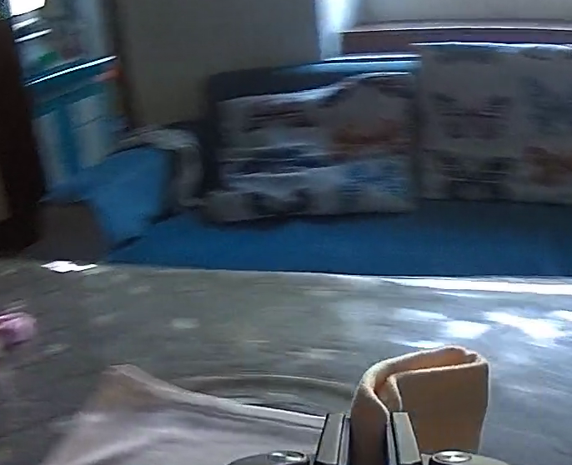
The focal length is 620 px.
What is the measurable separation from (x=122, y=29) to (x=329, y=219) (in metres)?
1.218

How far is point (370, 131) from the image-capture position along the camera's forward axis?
186.2 cm

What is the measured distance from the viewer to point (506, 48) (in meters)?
1.709

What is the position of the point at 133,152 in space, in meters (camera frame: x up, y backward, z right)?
(0.249, -1.881, -0.475)

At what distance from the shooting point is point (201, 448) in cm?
45.8

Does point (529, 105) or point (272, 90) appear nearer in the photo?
point (529, 105)

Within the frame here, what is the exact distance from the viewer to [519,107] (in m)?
1.697

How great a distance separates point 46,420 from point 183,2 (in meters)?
1.955

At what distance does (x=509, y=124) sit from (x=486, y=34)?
57.3 cm

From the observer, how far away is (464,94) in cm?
175.9

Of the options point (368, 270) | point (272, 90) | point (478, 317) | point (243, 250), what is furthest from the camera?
point (272, 90)

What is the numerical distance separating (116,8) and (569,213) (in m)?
1.804

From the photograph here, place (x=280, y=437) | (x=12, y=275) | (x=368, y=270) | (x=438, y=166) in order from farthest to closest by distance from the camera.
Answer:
1. (x=438, y=166)
2. (x=368, y=270)
3. (x=12, y=275)
4. (x=280, y=437)

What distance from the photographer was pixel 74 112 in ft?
11.775

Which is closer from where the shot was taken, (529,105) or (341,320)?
(341,320)

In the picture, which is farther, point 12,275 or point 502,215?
point 502,215

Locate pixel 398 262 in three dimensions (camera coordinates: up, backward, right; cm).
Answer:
(-6.9, -144.9, 26.4)

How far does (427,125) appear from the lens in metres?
1.823

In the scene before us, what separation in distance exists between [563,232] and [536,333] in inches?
42.61

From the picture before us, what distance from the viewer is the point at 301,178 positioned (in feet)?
5.949

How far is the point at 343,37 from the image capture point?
7.343ft

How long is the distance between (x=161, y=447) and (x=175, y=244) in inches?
49.04

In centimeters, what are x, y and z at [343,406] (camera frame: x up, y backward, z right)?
(-14.0, -48.7, 4.5)
